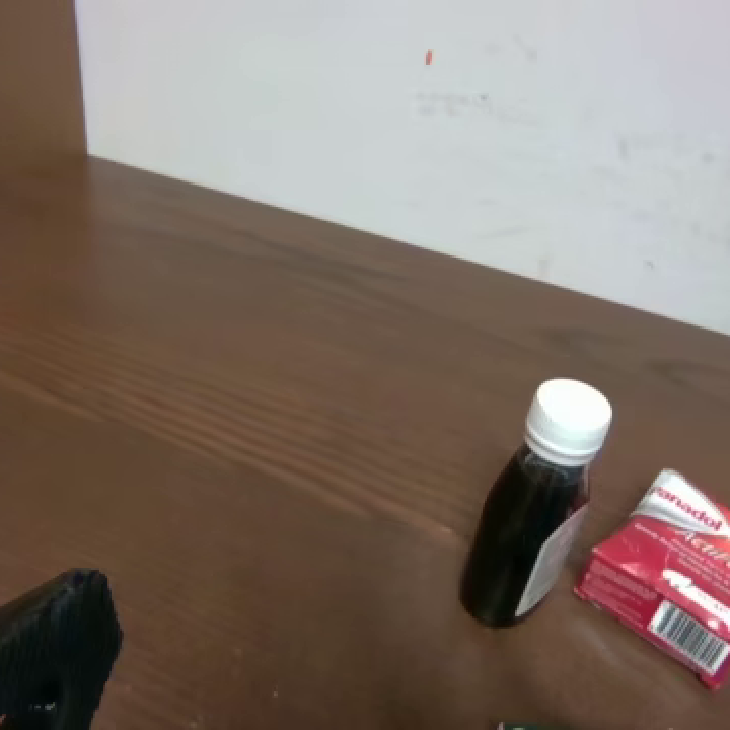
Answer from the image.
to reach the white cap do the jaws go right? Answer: Yes.
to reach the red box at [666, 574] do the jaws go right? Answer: Yes.
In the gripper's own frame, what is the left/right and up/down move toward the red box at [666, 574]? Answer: Right 11.2 cm, down 13.5 cm.
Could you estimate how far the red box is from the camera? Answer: 28.6 cm.
